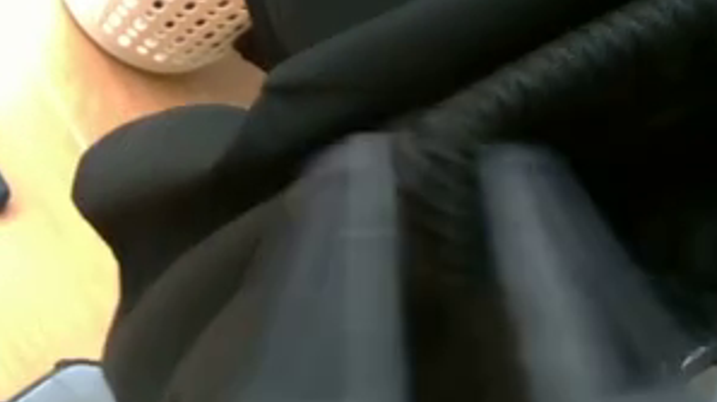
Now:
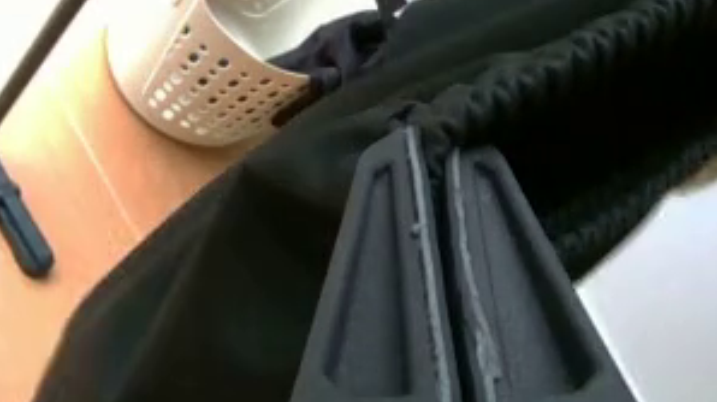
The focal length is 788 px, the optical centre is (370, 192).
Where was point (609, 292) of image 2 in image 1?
hidden
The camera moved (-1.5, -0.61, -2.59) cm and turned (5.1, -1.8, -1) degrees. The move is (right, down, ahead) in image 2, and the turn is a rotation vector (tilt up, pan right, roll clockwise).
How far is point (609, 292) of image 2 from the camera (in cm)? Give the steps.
Same point in image 1: hidden, so can't triangulate
Estimated depth ≈ 176.7 cm
